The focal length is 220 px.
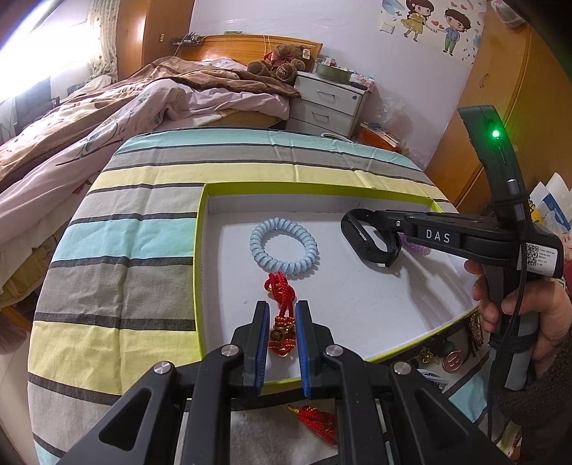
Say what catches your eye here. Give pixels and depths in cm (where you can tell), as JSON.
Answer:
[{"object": "light-blue coil bracelet", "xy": [284, 246]}, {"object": "black wristband", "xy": [370, 243], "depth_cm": 17.9}, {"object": "red knotted charm", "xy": [282, 315], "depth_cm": 13.0}]

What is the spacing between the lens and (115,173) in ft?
0.71

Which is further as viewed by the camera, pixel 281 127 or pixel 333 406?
pixel 281 127

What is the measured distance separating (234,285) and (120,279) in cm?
8.8

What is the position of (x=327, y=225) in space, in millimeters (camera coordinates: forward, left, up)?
(210, -40, 6)

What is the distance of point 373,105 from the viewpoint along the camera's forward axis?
1319mm

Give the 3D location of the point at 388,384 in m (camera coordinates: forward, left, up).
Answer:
(0.056, -0.035, -0.050)

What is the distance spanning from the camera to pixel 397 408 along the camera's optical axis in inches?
1.76

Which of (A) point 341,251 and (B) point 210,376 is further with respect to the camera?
(A) point 341,251

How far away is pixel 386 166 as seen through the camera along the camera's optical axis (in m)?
0.37

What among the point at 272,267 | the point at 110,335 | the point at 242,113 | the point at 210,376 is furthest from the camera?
the point at 242,113

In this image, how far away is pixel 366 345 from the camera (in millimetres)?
133

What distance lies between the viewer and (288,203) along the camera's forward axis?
0.680 feet

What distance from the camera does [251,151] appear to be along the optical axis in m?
0.30

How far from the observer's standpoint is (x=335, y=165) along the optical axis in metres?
0.32

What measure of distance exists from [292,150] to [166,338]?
0.29 m

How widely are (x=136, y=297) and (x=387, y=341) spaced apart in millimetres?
182

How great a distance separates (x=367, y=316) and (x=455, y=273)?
158 mm
